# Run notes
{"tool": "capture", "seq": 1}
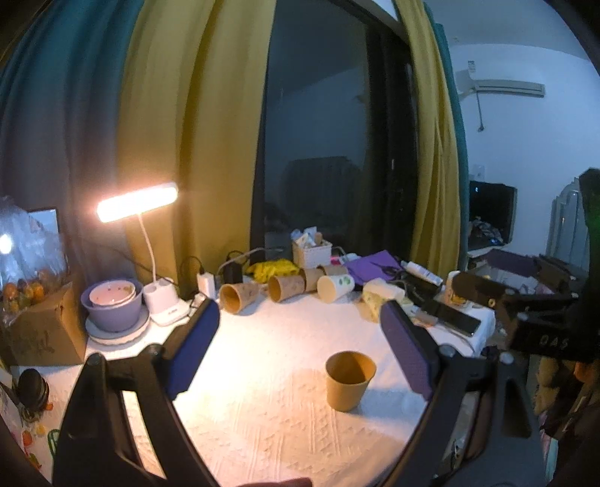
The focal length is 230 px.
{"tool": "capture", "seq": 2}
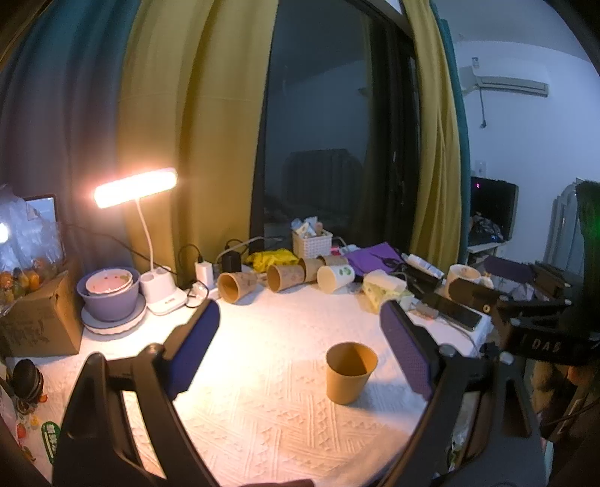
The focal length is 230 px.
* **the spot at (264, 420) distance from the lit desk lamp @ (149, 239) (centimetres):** 42
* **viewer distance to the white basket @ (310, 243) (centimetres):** 67
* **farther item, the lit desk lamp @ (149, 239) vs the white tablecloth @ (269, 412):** lit desk lamp
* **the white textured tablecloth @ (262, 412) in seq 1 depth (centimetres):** 27
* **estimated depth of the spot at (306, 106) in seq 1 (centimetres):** 80
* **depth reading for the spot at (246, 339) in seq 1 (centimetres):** 44
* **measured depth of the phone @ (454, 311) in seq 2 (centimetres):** 44
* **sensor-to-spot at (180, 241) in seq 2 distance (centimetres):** 53
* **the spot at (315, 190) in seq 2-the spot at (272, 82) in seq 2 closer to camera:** spot at (272, 82) in seq 2
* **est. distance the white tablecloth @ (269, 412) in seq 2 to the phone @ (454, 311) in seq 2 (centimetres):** 46
